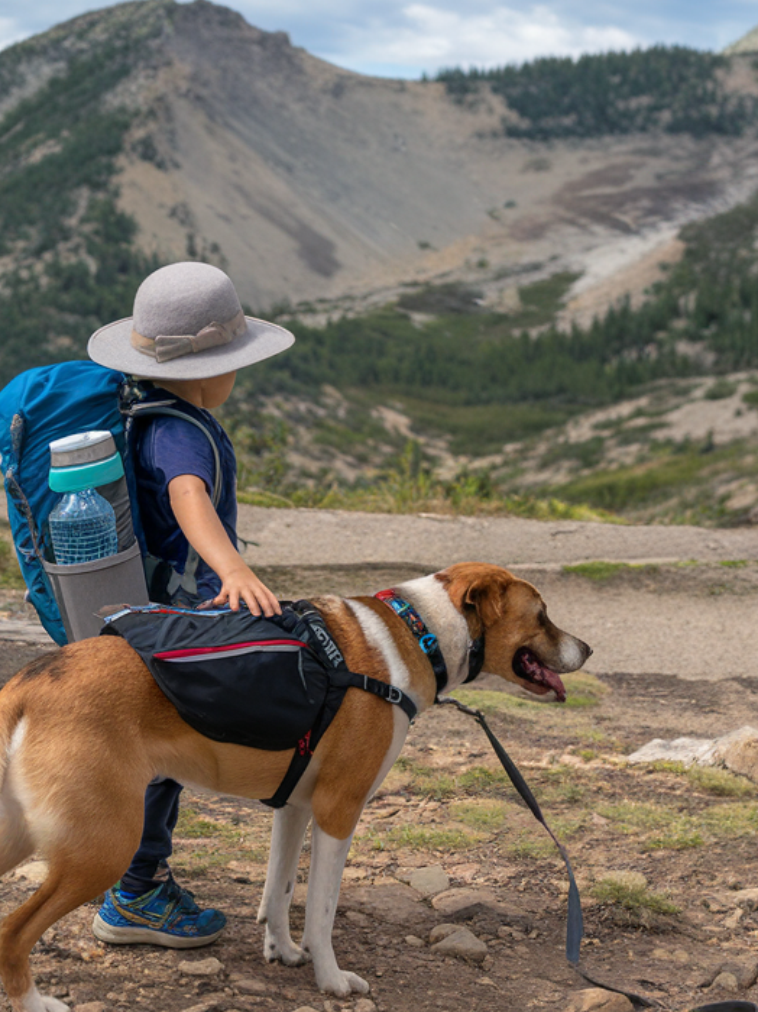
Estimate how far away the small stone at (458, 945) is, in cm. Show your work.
Endpoints: (429, 935), (488, 950)
Physical span ~ 22.2 cm
Span in the image = sqrt((488 - 429)**2 + (950 - 935)**2) = 61 px
Focal length ~ 1210 px
Depth = focal length * physical span / span in the image = 1210 * 22.2 / 61 = 440.4 cm
